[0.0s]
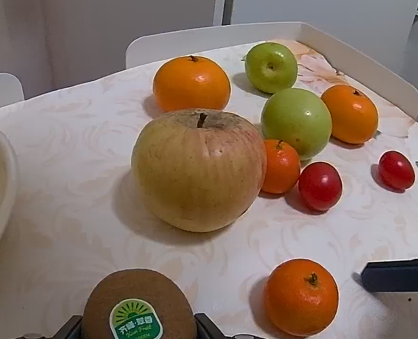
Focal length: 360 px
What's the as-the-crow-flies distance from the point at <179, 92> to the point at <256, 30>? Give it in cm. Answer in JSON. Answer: {"estimate_cm": 21.3}
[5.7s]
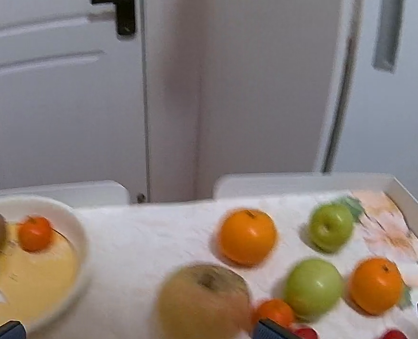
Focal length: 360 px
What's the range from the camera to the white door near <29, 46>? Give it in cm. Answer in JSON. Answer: {"estimate_cm": 101.3}
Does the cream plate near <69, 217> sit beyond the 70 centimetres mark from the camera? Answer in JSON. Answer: {"estimate": false}
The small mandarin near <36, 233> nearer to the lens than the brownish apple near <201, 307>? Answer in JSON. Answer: {"estimate": false}
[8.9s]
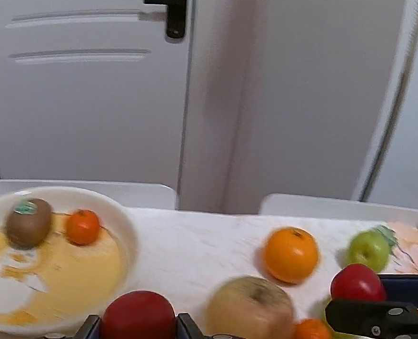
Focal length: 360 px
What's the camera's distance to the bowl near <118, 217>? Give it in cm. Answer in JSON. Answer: {"estimate_cm": 35.3}
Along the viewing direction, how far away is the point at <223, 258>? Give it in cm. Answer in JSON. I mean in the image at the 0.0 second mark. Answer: {"estimate_cm": 18.8}
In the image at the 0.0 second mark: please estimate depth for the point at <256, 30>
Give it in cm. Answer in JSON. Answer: {"estimate_cm": 41.7}
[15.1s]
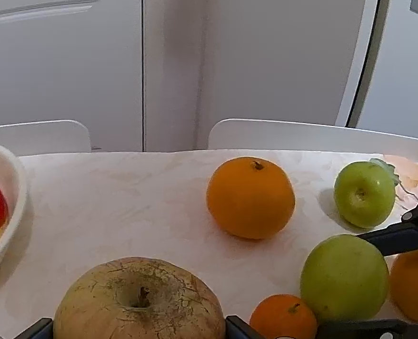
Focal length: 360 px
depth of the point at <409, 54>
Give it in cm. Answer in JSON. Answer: {"estimate_cm": 37.6}
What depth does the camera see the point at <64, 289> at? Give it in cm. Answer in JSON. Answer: {"estimate_cm": 18.6}
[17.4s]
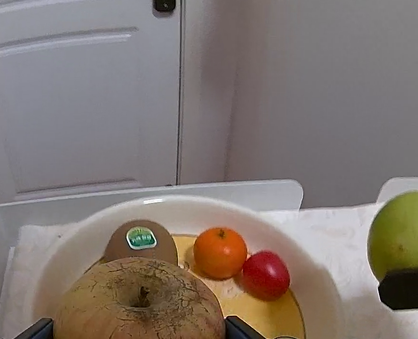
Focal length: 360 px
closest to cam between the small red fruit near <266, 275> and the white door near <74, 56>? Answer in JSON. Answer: {"estimate": "small red fruit"}
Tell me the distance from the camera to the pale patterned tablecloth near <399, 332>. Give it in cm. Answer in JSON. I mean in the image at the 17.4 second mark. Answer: {"estimate_cm": 22.7}
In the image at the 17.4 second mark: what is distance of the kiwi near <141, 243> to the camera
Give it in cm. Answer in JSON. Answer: {"estimate_cm": 21.6}
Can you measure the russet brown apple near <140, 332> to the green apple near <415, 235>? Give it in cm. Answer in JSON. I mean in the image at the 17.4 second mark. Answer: {"estimate_cm": 12.1}
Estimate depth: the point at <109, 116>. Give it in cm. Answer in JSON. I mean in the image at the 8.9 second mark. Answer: {"estimate_cm": 121.5}
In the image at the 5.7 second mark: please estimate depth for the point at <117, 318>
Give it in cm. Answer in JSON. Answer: {"estimate_cm": 27.0}
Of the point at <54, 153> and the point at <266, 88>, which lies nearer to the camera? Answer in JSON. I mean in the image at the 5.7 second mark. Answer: {"estimate": "point at <266, 88>"}
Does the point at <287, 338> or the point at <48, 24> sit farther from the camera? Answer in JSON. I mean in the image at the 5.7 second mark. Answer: {"estimate": "point at <48, 24>"}
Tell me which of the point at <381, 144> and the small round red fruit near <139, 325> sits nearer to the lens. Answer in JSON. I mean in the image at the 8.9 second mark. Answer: {"estimate": "small round red fruit near <139, 325>"}
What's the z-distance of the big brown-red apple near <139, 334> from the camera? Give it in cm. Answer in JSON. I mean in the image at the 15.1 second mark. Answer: {"estimate_cm": 10.6}
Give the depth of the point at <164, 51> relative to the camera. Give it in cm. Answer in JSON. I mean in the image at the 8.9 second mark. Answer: {"estimate_cm": 113.0}
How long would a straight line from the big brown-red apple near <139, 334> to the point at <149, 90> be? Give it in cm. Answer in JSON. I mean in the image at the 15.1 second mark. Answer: {"estimate_cm": 111.4}
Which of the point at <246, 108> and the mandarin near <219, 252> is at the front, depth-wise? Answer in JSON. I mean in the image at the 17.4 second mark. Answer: {"estimate": "mandarin near <219, 252>"}
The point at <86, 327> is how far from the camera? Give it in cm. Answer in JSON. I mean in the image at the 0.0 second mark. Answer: {"estimate_cm": 11.7}
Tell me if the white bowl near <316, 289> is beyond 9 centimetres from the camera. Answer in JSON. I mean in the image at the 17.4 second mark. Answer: {"estimate": true}
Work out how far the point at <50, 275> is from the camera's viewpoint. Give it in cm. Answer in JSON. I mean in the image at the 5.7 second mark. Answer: {"estimate_cm": 29.6}
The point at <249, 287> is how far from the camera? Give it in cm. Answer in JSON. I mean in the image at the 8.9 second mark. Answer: {"estimate_cm": 25.5}
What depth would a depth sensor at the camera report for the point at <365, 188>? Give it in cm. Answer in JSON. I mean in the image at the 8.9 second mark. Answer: {"estimate_cm": 53.4}
